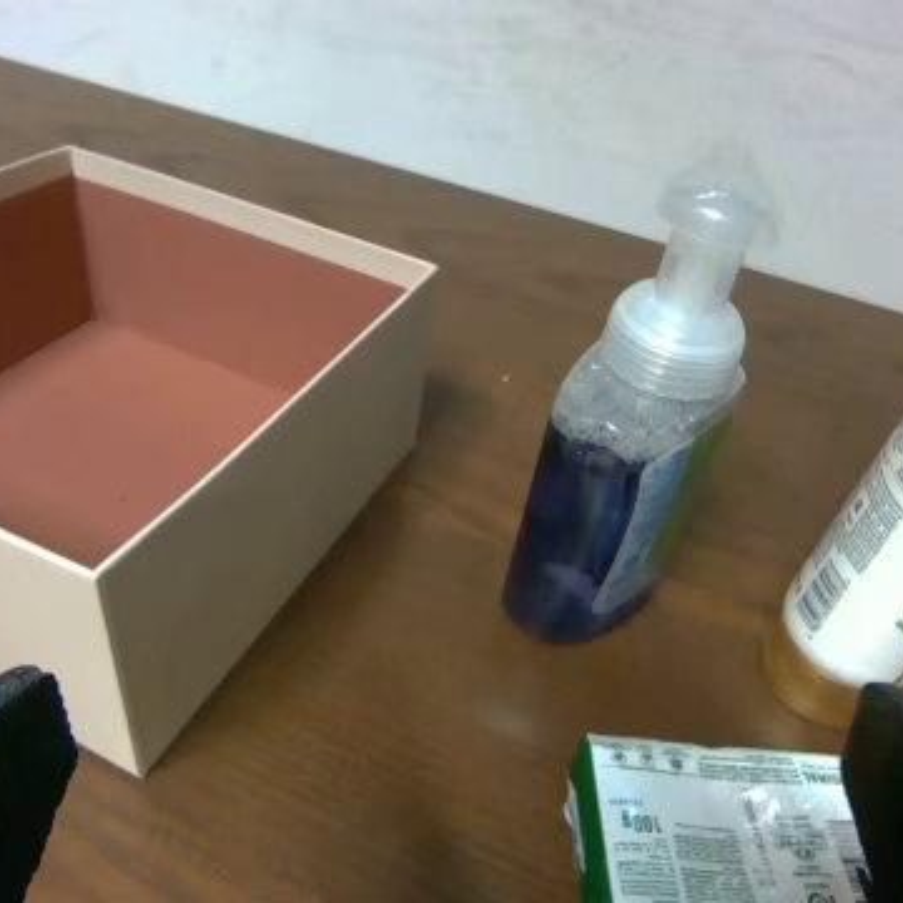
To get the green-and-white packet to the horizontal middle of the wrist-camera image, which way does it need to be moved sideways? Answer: left
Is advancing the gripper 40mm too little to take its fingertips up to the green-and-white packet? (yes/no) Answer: yes
